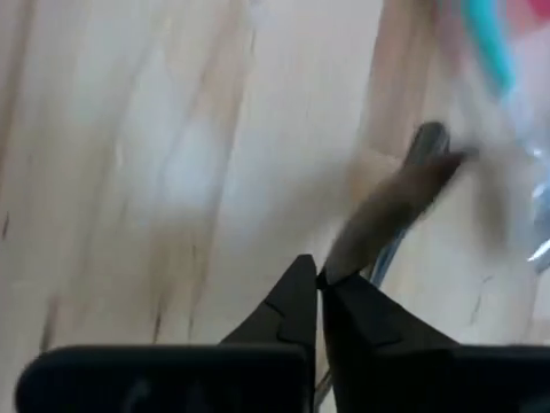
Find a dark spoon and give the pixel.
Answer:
(397, 201)

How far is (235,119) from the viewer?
11.0cm

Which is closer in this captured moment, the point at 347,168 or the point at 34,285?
the point at 34,285

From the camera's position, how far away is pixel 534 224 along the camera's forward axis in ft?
0.59

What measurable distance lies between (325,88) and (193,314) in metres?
0.08

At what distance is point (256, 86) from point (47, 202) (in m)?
0.06

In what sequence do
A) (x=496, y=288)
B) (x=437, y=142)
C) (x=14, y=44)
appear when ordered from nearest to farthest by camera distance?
1. (x=14, y=44)
2. (x=437, y=142)
3. (x=496, y=288)

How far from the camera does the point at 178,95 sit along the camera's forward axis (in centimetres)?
10.2

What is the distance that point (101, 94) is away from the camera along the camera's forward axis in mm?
94

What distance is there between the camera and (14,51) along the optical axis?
8.6 centimetres

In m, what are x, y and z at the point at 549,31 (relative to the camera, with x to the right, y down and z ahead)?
(0.131, -0.083, 0.174)

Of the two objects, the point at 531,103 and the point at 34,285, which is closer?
the point at 34,285

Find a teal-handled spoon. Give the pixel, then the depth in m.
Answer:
(482, 52), 0.154 m

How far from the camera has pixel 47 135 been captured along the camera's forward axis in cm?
9.0

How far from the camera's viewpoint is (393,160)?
0.14 meters

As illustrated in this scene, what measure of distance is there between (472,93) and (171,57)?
4.84 inches

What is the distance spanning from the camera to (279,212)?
0.12 m

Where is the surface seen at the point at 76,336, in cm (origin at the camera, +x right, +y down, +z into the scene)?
(-5.1, 3.4, 9.6)

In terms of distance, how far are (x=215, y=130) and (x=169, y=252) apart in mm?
37
